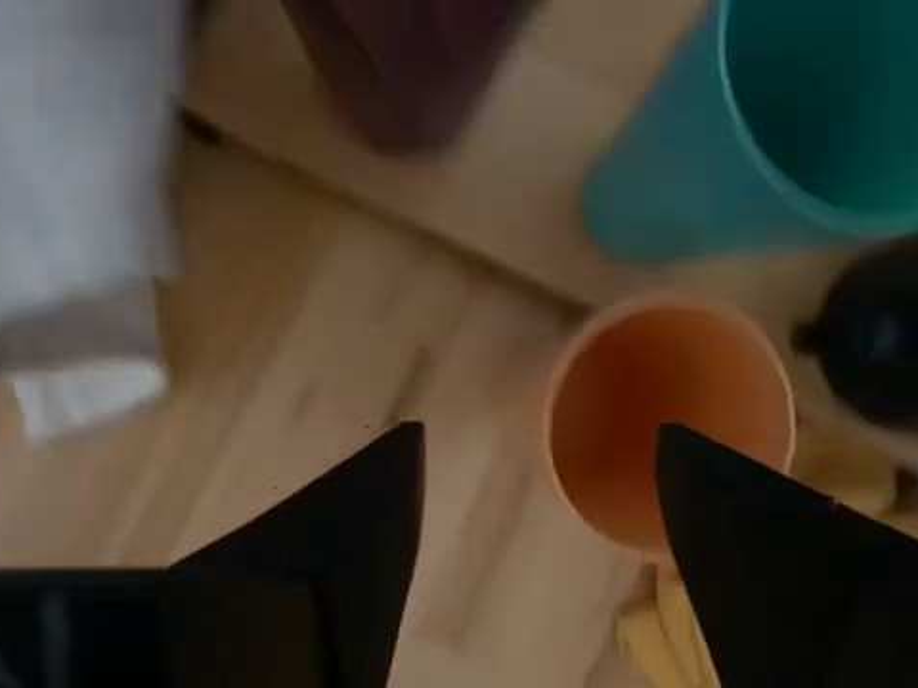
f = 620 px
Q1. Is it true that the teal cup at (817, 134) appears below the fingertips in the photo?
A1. no

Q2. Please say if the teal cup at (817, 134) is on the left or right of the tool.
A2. right

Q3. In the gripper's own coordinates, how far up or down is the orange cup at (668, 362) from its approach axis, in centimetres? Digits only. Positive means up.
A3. -2.5

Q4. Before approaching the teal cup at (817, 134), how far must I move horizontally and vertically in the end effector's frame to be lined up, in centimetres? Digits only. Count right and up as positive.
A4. 8.4, 5.3

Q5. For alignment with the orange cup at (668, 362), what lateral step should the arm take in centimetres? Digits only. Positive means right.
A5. 5.1

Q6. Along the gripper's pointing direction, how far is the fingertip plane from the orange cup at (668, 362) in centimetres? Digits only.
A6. 11.0

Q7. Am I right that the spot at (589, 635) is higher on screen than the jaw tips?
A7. no

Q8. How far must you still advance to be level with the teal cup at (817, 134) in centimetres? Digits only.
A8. 9.6

